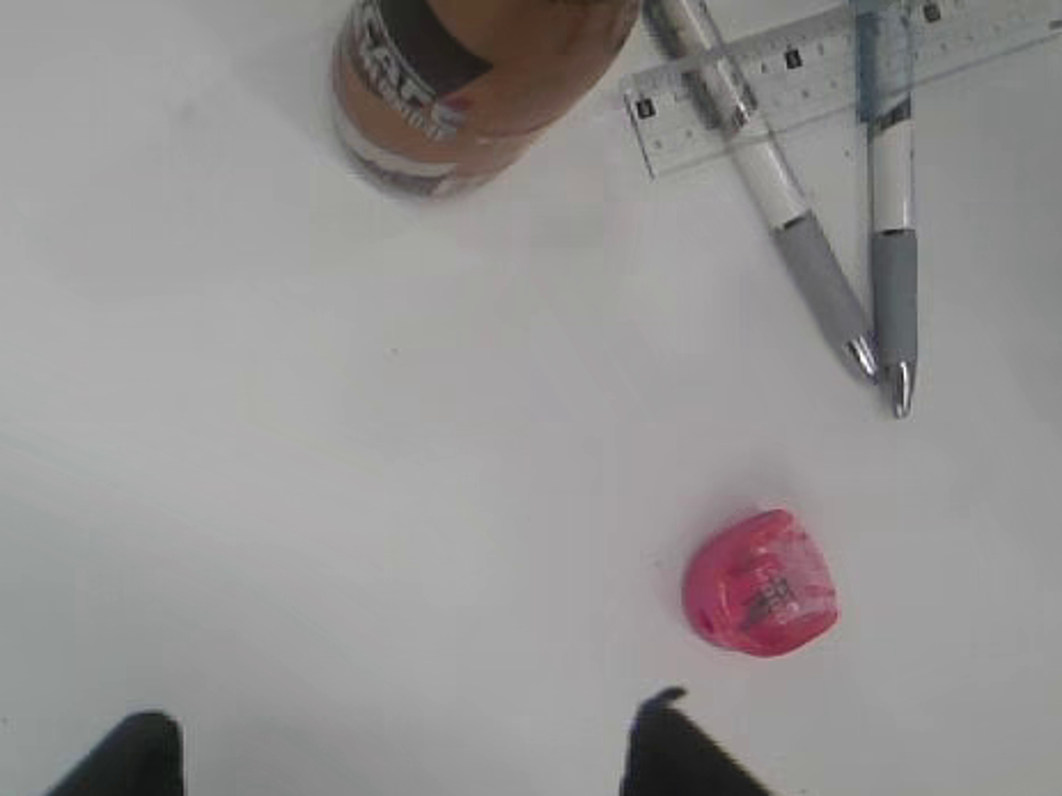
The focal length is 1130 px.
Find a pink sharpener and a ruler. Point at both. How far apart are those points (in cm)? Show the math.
Pink sharpener: pixel (758, 583), depth ≈ 32.4 cm
Ruler: pixel (799, 63), depth ≈ 33.7 cm
Offset in the image plane ≈ 15.4 cm
Depth offset = 33.7 - 32.4 = 1.3 cm
Distance = sqrt(offset in the image plane^2 + depth offset^2) = sqrt(15.4^2 + 1.3^2) = 15.5 cm
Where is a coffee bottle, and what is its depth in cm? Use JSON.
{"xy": [453, 72], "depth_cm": 23.9}
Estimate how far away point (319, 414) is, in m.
0.31
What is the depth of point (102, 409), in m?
0.30
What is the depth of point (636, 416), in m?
0.33
